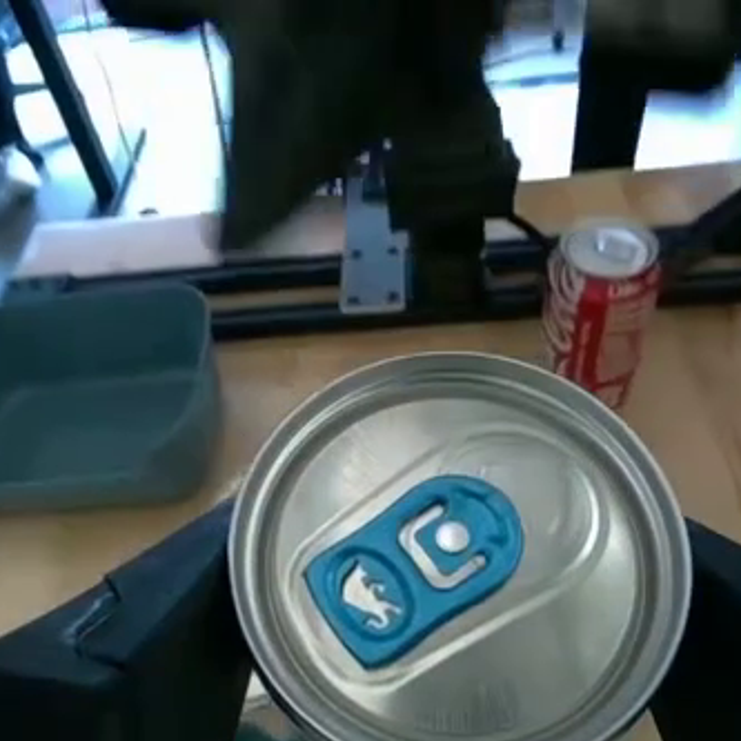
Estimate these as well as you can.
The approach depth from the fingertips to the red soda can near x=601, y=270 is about 31 centimeters.
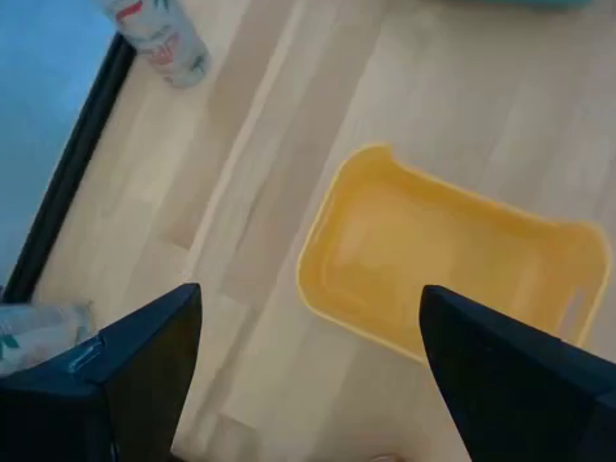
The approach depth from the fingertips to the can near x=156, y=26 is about 29 centimeters.
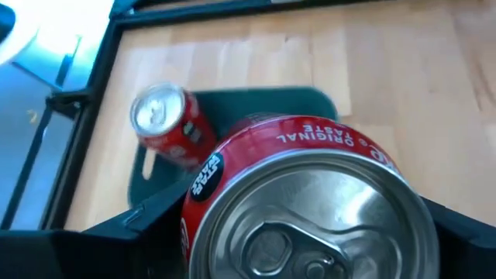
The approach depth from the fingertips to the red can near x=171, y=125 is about 12 centimeters.
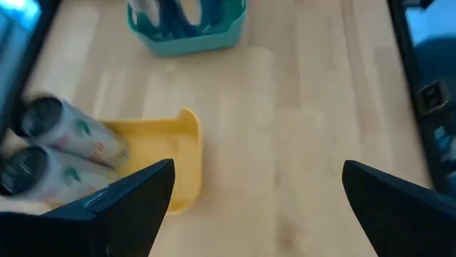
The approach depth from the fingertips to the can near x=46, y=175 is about 10 centimeters.
